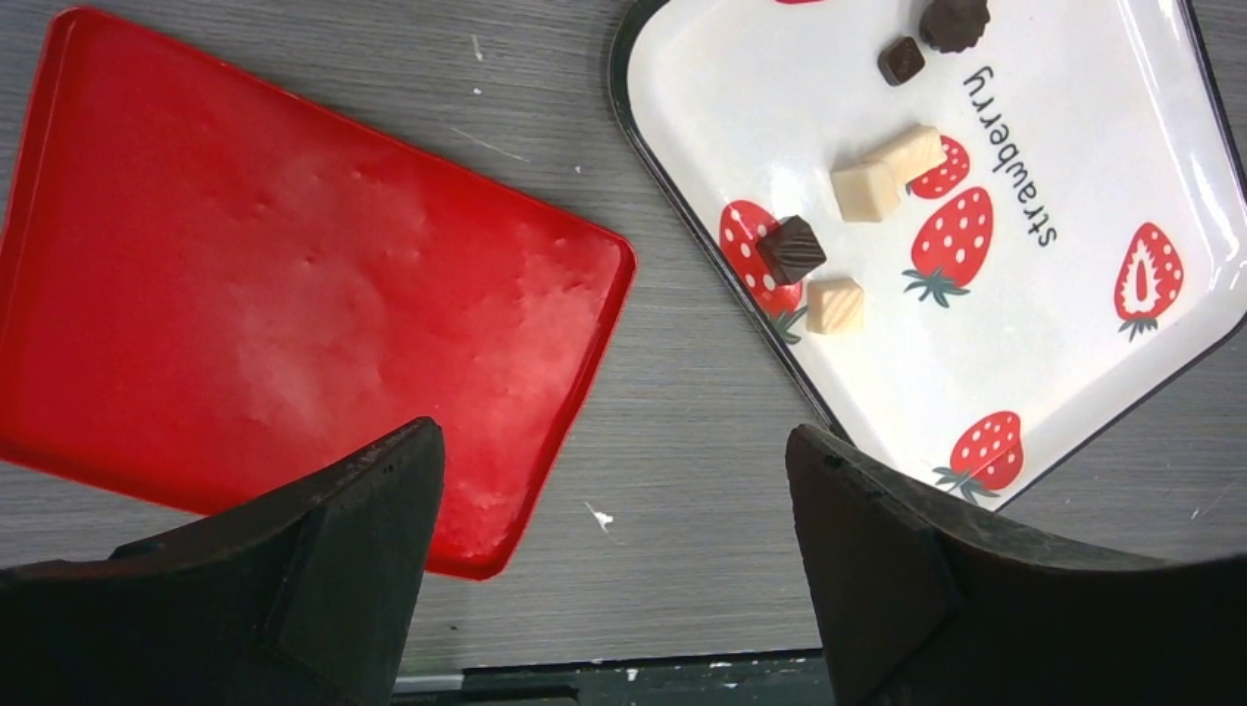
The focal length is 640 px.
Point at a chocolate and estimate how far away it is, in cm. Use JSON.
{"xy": [790, 249], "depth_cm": 31.5}
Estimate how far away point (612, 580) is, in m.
0.373
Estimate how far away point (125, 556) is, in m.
0.072
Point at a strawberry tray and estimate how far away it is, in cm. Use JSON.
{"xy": [1071, 231], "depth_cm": 35.5}
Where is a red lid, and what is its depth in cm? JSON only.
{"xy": [283, 287], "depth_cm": 29.1}
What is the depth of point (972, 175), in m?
0.334
